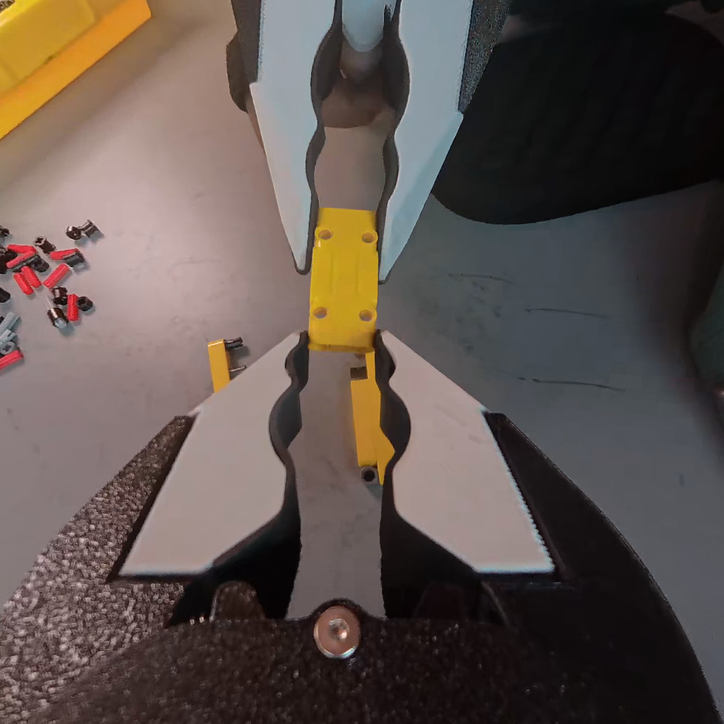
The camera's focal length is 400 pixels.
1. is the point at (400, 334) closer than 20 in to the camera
Yes.
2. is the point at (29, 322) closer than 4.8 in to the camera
No.
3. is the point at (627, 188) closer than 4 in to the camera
No.
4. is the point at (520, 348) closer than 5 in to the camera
No.
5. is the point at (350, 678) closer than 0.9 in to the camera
No.
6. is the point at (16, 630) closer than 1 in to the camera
No.
